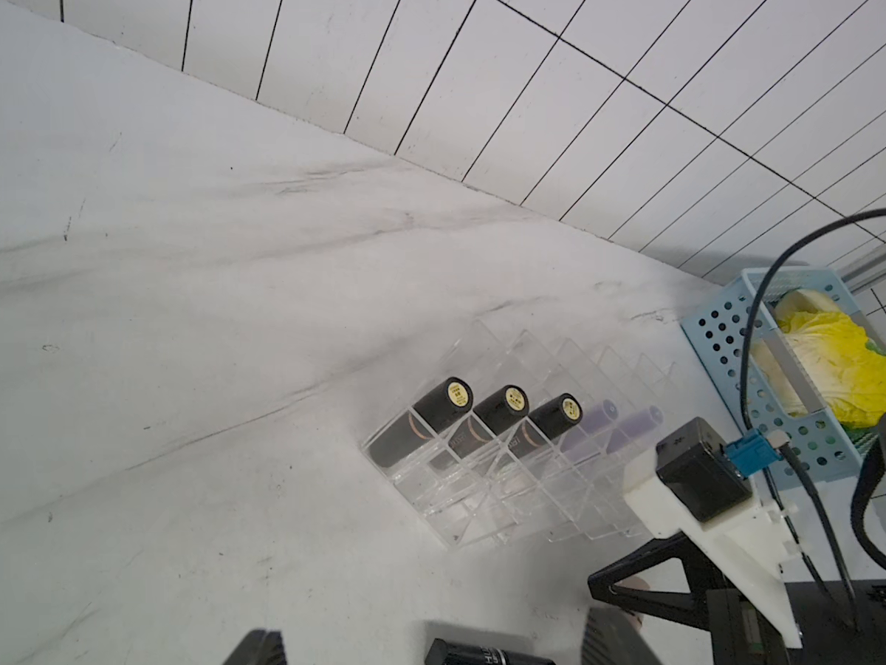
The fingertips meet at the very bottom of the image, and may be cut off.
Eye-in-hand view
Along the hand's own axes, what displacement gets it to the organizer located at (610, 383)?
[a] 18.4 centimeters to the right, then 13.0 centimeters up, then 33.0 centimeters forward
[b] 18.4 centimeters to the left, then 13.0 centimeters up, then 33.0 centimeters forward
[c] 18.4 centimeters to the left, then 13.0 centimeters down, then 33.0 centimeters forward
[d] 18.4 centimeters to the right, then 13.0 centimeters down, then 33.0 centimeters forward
[d] 18.4 centimeters to the right, then 13.0 centimeters down, then 33.0 centimeters forward
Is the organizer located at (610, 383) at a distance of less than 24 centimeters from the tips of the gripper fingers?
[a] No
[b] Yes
[a] No
